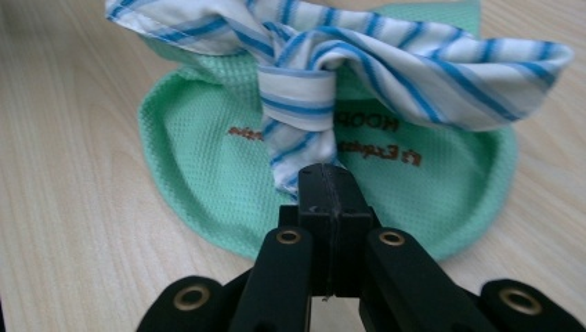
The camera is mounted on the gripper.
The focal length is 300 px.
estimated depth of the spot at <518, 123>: 145 millimeters
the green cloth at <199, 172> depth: 152 millimeters
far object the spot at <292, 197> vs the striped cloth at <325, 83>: The spot at <292, 197>
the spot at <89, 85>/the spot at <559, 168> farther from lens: The spot at <89, 85>
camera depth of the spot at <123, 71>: 193 millimeters
